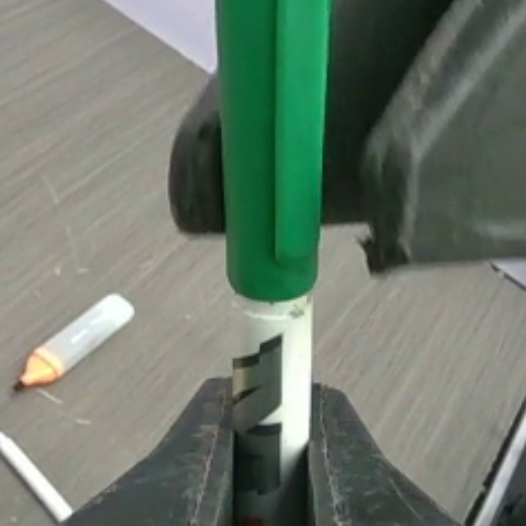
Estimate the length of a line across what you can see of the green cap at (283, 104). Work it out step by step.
Physical span ≈ 1.1 cm
Edge pixels: (220, 104), (325, 104)
Span in the image = 325 - 220 = 105 px
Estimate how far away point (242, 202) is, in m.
0.096
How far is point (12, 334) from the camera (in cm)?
57.2
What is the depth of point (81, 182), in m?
0.682
